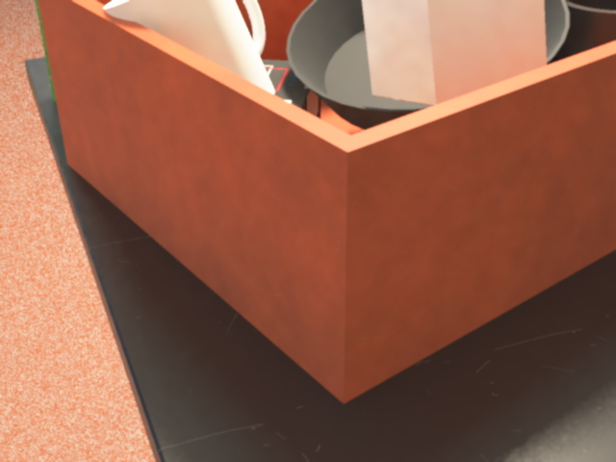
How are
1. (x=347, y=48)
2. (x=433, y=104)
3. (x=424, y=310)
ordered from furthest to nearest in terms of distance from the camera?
(x=347, y=48) → (x=433, y=104) → (x=424, y=310)

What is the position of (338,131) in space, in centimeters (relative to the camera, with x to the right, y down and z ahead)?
(1.6, -5.2, 44.0)

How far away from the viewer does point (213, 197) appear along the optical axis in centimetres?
55.8

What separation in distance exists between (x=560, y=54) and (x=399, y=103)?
0.16 metres

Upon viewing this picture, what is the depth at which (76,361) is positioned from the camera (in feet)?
5.15

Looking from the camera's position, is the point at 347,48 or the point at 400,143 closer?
the point at 400,143

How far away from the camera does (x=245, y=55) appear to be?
62.4 cm

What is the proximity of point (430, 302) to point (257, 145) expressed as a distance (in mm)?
145

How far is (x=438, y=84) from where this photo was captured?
58.8 cm

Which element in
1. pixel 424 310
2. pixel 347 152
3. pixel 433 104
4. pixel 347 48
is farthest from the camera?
pixel 347 48

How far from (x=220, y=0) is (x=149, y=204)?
0.16 meters

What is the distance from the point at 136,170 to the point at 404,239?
26.0cm

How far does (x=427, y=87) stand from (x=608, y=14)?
222 mm

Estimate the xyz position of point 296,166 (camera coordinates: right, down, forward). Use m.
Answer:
(-0.006, -0.035, 0.462)

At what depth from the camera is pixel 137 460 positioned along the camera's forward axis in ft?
4.47

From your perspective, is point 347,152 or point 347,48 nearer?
point 347,152

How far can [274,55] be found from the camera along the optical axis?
2.813ft

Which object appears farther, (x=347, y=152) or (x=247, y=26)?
(x=247, y=26)

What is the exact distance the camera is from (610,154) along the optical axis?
1.910ft

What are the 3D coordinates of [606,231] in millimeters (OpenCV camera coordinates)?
(223, 0, 627)

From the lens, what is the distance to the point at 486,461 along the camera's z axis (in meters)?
0.47

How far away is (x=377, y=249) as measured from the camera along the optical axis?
467mm

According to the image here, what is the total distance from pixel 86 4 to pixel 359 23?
0.924ft
